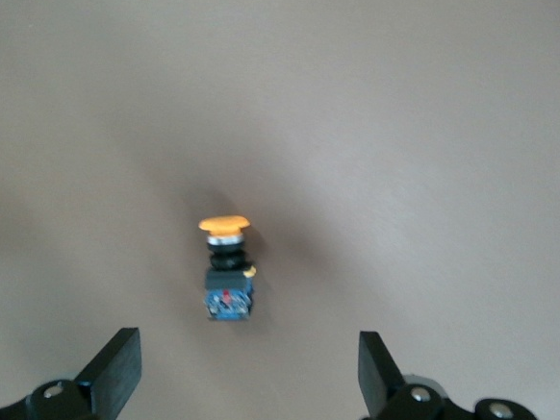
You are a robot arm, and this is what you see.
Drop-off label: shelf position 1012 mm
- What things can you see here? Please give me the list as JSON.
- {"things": ["push button with an orange cap and a blue and black body", "two black gripper fingers", "plain light grey surface"]}
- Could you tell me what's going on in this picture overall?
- A small part with an orange mushroom-shaped cap and a black and blue body lies on a plain, light greyish surface. Two dark gripper fingers reach in from the bottom corners, with nothing between their tips. Soft shadows fall around the part, and the rest of the surface looks empty.
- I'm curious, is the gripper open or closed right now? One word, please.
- Open
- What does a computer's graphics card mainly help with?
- Rendering images and video
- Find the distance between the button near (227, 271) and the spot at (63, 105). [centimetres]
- 20.7 centimeters
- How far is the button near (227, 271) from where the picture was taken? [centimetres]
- 29.1 centimeters
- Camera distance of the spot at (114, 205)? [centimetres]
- 32.4 centimeters
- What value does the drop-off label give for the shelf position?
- The label gives a shelf position of 1012 mm.
